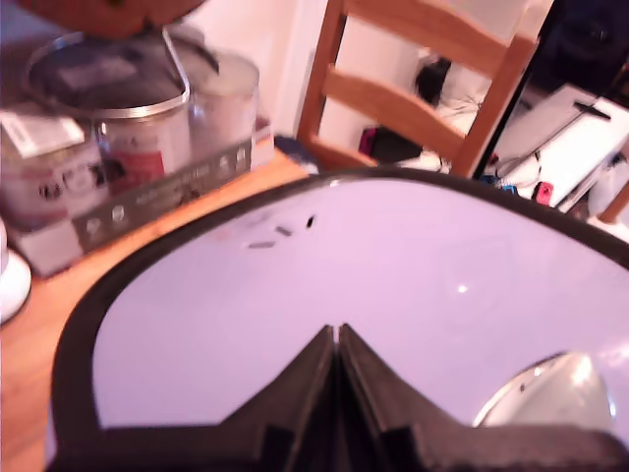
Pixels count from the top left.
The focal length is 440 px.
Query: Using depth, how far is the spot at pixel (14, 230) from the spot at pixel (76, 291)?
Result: About 7.9 cm.
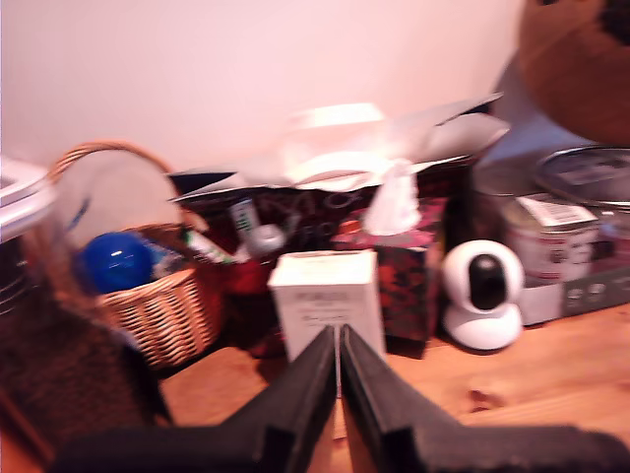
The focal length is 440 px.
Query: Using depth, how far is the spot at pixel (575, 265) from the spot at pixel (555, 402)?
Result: About 16.5 cm.
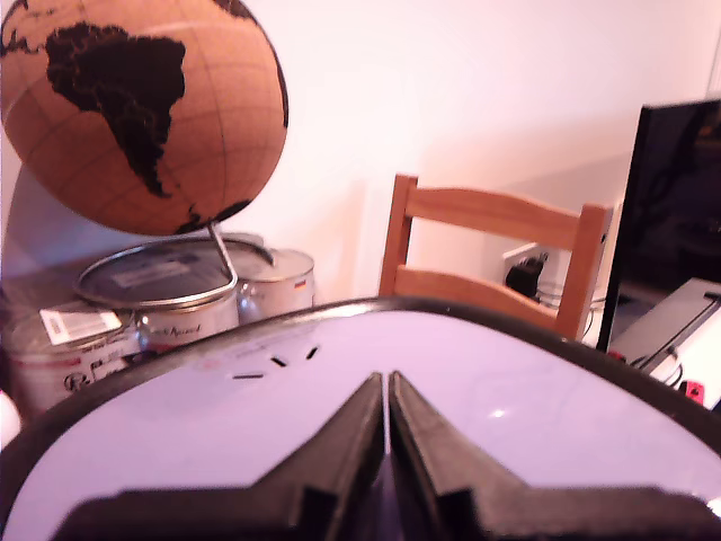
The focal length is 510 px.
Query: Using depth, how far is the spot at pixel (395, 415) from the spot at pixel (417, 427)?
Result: About 1.0 cm.
